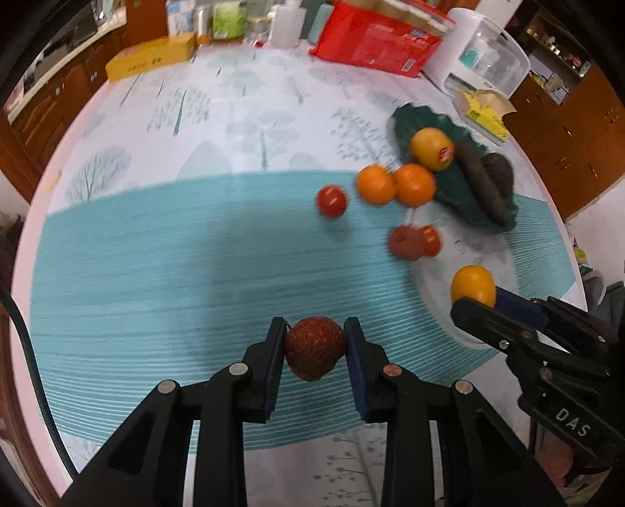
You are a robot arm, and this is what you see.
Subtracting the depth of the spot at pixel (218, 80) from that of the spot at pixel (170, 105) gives -3.6 cm.
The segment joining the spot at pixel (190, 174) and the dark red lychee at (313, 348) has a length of 19.3 cm.
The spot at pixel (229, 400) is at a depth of 6.4 cm.
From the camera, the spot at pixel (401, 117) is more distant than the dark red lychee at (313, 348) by 17.0 cm.
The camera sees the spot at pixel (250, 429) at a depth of 13.5 cm.
